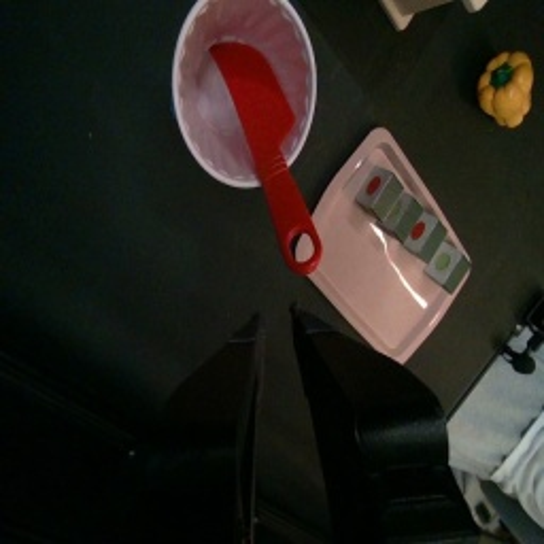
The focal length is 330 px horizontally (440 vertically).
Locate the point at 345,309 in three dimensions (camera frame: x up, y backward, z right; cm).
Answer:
(-3.2, -41.4, 8.9)

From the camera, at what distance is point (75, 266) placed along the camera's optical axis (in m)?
0.34

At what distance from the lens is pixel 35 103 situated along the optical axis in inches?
11.40

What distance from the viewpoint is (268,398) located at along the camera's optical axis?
1.438ft

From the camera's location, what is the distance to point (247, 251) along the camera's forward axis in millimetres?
373

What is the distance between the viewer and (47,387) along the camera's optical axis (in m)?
0.36

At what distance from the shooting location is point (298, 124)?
25.7 cm

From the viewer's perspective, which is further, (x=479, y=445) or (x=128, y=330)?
(x=479, y=445)

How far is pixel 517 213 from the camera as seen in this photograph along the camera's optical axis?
0.44 meters

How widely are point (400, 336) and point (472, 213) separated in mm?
150

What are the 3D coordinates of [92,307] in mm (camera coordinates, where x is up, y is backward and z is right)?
(-26, -352, -193)

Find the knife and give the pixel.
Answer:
(266, 156)

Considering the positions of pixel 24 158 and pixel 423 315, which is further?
pixel 423 315

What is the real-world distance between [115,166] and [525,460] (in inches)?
33.51

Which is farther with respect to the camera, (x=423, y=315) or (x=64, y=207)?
(x=423, y=315)

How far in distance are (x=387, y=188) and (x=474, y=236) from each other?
0.554ft

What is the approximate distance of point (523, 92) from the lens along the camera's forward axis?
0.34 meters

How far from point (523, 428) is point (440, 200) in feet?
1.67

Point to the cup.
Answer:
(196,130)
